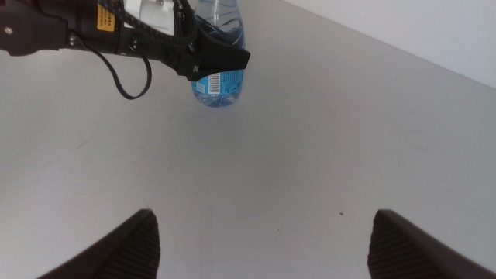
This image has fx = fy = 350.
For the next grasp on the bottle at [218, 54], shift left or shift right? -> Left
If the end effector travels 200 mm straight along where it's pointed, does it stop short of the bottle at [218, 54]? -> Yes
